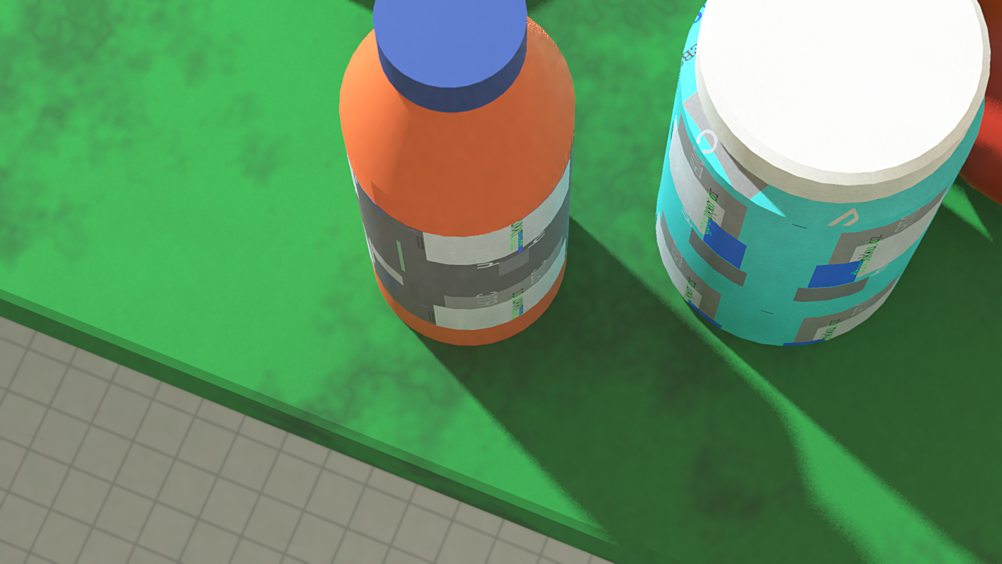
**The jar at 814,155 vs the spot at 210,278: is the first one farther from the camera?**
No.

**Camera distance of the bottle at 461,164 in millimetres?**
437 mm.

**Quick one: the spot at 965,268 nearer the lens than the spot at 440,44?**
No.

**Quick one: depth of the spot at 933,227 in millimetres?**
555 mm.

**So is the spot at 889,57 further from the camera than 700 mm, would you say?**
No.

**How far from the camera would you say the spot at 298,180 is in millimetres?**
561 mm.

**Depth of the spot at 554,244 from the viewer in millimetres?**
505 mm.

